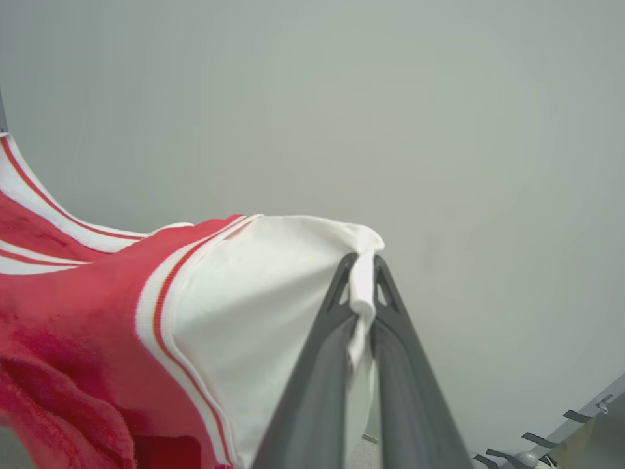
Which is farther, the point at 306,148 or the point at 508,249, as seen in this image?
the point at 306,148

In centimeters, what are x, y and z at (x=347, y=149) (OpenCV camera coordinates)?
(4.5, -10.8, 40.5)

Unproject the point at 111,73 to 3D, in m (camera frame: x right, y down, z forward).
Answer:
(-0.298, -0.240, 0.500)

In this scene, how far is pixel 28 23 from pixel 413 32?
58.1 centimetres

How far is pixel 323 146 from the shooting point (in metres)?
0.42

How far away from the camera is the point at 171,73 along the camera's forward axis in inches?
18.43

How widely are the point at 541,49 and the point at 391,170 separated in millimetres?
194

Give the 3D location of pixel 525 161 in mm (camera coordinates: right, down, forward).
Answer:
(233, -81, 325)

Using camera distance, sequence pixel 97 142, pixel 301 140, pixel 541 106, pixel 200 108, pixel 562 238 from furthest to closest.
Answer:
pixel 97 142 → pixel 200 108 → pixel 301 140 → pixel 562 238 → pixel 541 106

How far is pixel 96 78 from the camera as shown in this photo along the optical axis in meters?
0.51

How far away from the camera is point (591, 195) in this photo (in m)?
0.31

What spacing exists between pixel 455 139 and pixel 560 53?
12.5 centimetres

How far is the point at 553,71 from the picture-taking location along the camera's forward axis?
0.935ft

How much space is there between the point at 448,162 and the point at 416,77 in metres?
0.10

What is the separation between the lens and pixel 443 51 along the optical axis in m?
0.32

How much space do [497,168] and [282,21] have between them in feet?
1.00

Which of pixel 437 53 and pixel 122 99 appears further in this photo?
pixel 122 99

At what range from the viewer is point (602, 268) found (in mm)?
337

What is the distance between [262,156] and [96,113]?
294 mm

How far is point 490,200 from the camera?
0.36 meters

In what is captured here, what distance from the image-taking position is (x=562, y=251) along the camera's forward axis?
0.35m

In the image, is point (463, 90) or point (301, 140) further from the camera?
point (301, 140)

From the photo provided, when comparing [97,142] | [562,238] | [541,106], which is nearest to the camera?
[541,106]
